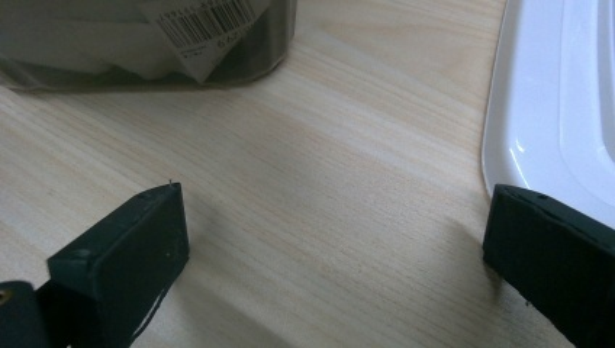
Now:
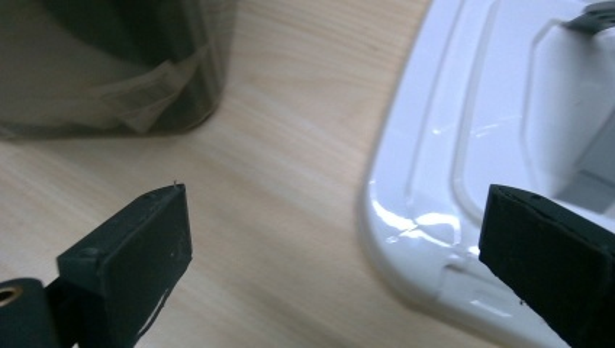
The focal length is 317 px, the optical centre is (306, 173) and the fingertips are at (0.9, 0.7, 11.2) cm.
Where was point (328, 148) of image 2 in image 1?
[431, 103]
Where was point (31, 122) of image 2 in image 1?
[62, 65]
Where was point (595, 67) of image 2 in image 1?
out of view
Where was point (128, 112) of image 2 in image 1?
[189, 47]
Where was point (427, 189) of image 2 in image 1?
[580, 151]
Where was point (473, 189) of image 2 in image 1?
out of view
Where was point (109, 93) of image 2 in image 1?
[171, 12]
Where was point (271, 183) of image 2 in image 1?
[365, 144]
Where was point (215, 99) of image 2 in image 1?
[287, 44]
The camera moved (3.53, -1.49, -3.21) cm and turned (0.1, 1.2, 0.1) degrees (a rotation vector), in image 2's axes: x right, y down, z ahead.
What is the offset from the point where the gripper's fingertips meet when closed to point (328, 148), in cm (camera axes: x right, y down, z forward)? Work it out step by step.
Match in image 1: (431, 103)
Lens distortion: small
With the camera's turn undone = (431, 103) rotated by (-0.1, -1.2, -0.1) degrees = (423, 104)
Shift in x = 423 − 328 = 95 px
Pixels from centre = 423 − 306 = 117 px
Depth = (focal length × move right − pixels from centre × move ahead) ÷ shift = (317 × 3.53 − 117 × (-3.21)) ÷ 95 = (1119.01 − (-375.57)) ÷ 95 = 1494.58 ÷ 95 = 15.7 cm
Right of the camera = (x − centre x) × depth ÷ focal length = (328 − 306) × 15.7 ÷ 317 = 1.1 cm
Down from the camera = (y − centre y) × depth ÷ focal length = (148 − 173) × 15.7 ÷ 317 = -1.2 cm
From the fingertips = (right, down, depth) − fingertips = (1.1, -1.2, 15.7) − (0.9, 0.7, 11.2) = (0.2, -1.9, 4.5) cm
Between the fingers? no
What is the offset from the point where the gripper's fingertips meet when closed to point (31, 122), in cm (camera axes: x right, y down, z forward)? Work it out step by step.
Match in image 1: (62, 65)
Lens distortion: small
With the camera's turn undone = (62, 65) rotated by (-0.1, -1.2, -0.1) degrees = (51, 64)
Shift in y = 64 − 122 = -58 px
Pixels from centre = 64 − 173 = -109 px
Depth = (focal length × move down − pixels from centre × move ahead) ÷ shift = (317 × (-1.49) − (-109) × (-3.21)) ÷ (-58) = (-472.33 − 349.89) ÷ (-58) = -822.22 ÷ (-58) = 14.2 cm
Right of the camera ≈ -12.5 cm
Down from the camera ≈ -2.3 cm
From the fingertips = (right, down, depth) − fingertips = (-12.5, -2.3, 14.2) − (0.9, 0.7, 11.2) = (-13.4, -3.0, 3.0) cm
Between the fingers? no
